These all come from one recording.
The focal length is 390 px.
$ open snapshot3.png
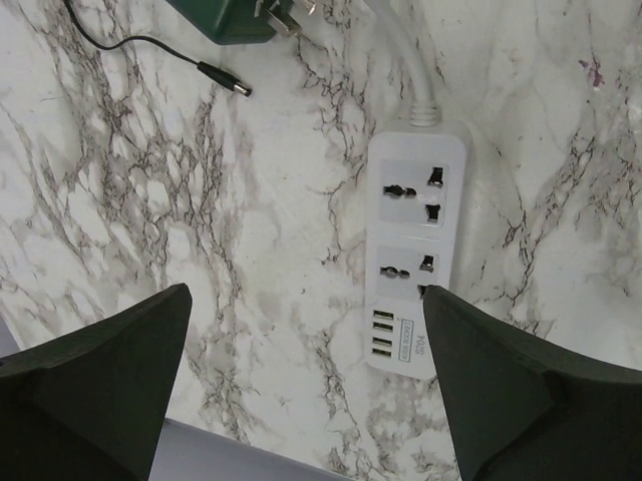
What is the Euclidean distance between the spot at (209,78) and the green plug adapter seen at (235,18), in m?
0.081 meters
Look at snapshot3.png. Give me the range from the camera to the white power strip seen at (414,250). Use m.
0.217 meters
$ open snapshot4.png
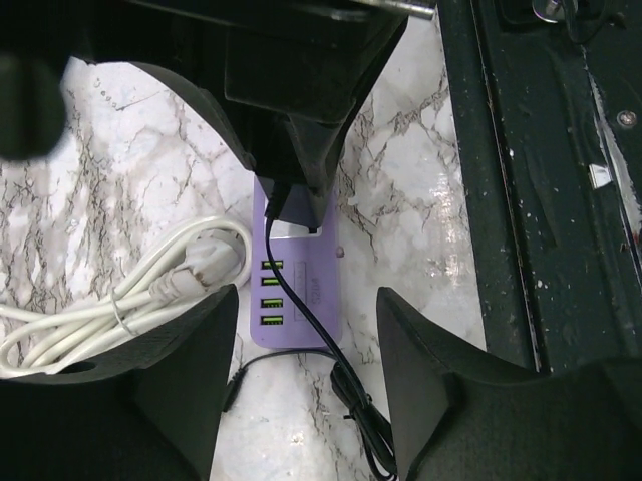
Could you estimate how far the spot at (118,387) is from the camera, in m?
0.062 meters
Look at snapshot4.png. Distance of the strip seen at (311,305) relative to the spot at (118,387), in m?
0.158 meters
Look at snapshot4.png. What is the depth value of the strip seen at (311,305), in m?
0.217 meters
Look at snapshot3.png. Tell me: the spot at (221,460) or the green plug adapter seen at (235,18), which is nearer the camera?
The green plug adapter seen at (235,18)
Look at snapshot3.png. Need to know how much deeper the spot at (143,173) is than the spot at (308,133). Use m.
0.067 meters
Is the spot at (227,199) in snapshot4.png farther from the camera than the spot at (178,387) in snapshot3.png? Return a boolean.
False
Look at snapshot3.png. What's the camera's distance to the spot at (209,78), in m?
0.250 meters
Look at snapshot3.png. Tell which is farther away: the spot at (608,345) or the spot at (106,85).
The spot at (106,85)
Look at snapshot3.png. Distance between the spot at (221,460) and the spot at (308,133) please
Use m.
0.435 meters
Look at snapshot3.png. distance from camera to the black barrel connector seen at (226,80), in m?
0.241 meters
